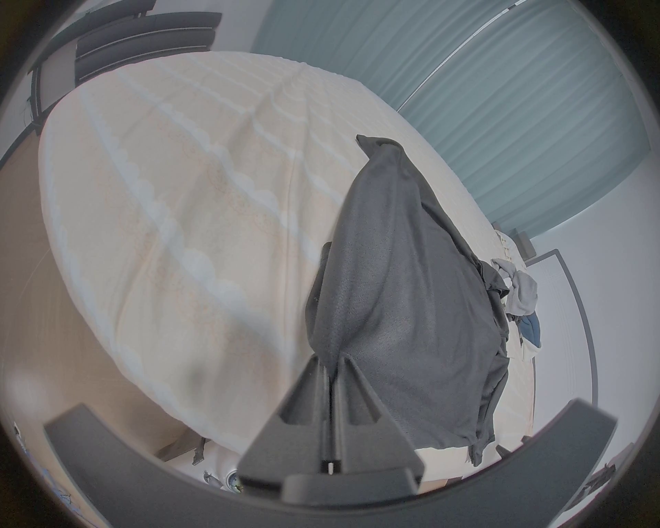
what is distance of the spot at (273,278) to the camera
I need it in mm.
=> 119 mm
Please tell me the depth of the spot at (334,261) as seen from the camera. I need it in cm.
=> 12.8 cm
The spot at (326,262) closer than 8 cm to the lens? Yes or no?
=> no
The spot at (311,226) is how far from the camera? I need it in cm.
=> 15.2 cm
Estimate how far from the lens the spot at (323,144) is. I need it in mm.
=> 219 mm
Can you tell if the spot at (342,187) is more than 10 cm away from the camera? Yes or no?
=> yes
